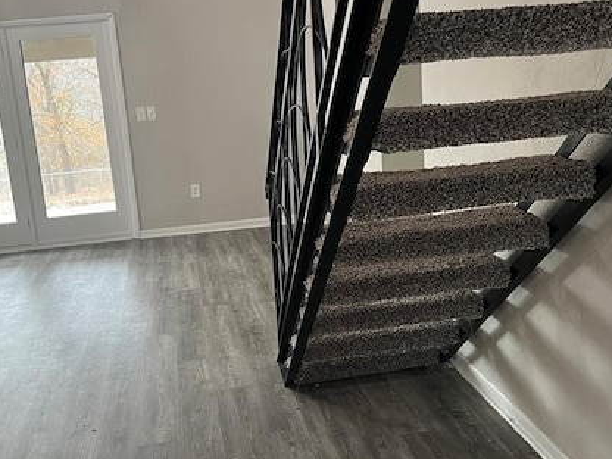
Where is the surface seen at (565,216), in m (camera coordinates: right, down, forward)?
(0.81, -0.04, 2.16)

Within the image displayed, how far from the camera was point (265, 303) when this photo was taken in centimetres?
424

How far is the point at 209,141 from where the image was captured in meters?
5.87

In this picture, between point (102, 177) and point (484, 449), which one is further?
point (102, 177)

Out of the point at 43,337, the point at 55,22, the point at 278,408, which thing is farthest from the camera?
the point at 55,22

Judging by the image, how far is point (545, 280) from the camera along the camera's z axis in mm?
2496

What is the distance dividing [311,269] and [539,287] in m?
0.85

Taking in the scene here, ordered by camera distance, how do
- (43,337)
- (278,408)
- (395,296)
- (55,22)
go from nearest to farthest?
1. (395,296)
2. (278,408)
3. (43,337)
4. (55,22)

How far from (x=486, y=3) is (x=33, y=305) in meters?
3.43

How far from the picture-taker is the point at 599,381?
7.30 feet

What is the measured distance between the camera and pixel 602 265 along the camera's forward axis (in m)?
2.13

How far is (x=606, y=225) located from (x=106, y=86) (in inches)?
177

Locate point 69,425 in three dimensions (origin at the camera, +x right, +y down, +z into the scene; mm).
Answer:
(-1014, 842, 2933)

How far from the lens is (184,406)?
3.04 metres

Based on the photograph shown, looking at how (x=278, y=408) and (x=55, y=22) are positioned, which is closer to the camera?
(x=278, y=408)

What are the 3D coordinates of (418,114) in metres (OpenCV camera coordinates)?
(0.26, -0.27, 1.57)

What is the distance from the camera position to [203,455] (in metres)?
2.67

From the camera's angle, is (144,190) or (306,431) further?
(144,190)

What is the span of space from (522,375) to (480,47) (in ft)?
5.70

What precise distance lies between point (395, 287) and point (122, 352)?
5.89 ft

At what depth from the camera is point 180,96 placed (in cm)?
571

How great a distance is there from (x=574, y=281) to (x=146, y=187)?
4263 millimetres

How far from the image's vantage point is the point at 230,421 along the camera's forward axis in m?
2.90
